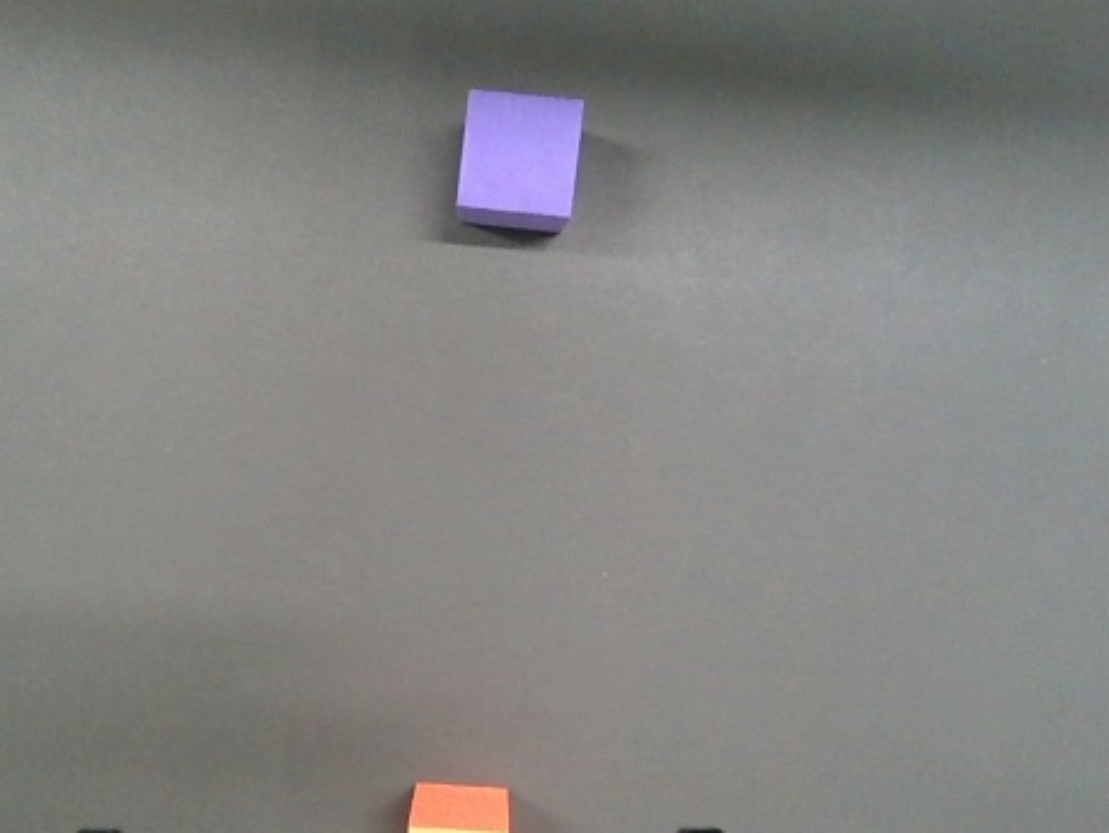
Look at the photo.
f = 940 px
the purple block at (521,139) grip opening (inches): 2.3
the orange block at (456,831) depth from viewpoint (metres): 0.558
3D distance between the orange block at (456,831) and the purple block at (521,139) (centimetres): 39.3
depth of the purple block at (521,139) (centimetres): 49.1
